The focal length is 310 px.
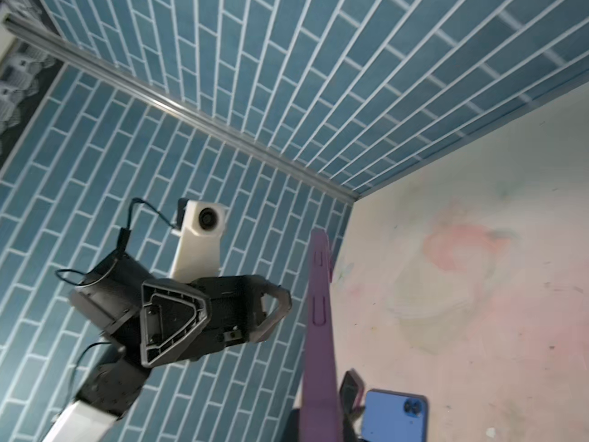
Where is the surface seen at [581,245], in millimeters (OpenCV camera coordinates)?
(292, 23, 291)

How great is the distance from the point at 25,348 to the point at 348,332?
71.9 cm

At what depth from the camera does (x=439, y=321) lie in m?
0.428

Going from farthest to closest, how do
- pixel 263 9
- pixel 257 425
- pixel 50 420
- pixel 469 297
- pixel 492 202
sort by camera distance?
pixel 50 420
pixel 263 9
pixel 492 202
pixel 469 297
pixel 257 425

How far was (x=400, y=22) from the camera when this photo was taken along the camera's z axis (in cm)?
44.3

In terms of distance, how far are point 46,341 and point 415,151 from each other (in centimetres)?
92.2

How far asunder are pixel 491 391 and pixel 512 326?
7.3 centimetres

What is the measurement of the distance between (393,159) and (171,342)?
0.653 m

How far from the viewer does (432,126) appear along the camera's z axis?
0.592 metres

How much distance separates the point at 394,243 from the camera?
0.631 metres

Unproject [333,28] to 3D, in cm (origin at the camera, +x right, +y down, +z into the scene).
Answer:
(6.3, -27.3, 49.3)

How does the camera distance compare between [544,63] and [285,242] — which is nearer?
[544,63]

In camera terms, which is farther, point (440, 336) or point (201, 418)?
point (201, 418)

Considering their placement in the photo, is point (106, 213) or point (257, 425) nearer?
point (257, 425)

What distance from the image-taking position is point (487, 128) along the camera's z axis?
1.674ft

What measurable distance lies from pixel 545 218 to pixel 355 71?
0.367 metres

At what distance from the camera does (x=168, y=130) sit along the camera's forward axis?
2.878ft

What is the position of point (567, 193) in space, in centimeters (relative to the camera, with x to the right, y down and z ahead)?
(30.6, -2.8, 32.7)

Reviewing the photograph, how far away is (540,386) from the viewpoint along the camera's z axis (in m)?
0.273

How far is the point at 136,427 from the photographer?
0.734 metres

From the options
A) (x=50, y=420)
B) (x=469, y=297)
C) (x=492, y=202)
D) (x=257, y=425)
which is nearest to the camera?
(x=257, y=425)

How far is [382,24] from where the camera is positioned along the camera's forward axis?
456 millimetres

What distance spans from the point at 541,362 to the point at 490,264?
130 millimetres
